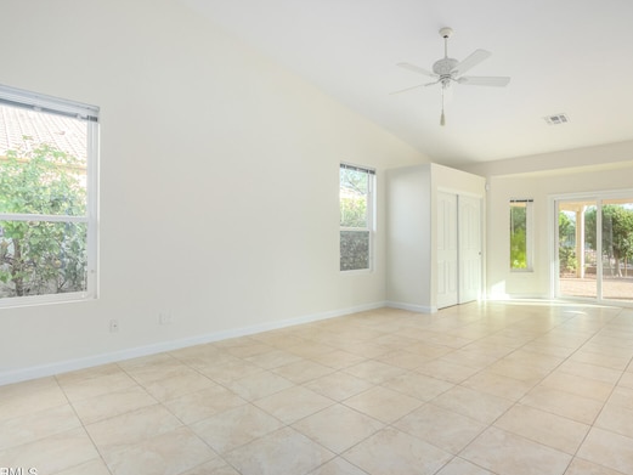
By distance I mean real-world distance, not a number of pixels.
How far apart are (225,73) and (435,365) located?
12.9 feet

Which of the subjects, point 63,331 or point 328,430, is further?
point 63,331

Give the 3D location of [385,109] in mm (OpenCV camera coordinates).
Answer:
(1058, -1924, 5595)

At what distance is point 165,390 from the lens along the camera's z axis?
3.03m

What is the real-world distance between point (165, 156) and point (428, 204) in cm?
384

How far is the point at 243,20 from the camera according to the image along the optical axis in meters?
4.15

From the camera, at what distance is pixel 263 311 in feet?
15.8

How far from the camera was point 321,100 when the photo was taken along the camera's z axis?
214 inches

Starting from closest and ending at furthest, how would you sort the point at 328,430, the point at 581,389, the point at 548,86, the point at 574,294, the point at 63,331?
1. the point at 328,430
2. the point at 581,389
3. the point at 63,331
4. the point at 548,86
5. the point at 574,294

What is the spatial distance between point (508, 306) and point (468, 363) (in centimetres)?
342

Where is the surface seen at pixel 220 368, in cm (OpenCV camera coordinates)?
(-87, 120, 349)

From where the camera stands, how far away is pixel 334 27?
3.95 meters

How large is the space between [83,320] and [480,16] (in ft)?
15.0

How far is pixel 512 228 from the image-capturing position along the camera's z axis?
7140 mm

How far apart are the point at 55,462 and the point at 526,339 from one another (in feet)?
14.5

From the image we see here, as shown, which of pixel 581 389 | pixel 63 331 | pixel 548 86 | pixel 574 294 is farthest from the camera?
pixel 574 294

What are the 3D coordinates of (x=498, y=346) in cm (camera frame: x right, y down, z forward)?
(201, 120, 399)

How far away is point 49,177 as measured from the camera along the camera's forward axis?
352 centimetres

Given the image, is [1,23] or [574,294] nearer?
[1,23]

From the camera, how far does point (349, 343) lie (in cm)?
425

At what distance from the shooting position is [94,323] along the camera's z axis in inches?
143

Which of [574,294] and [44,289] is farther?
[574,294]

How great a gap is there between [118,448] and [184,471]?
0.51 metres
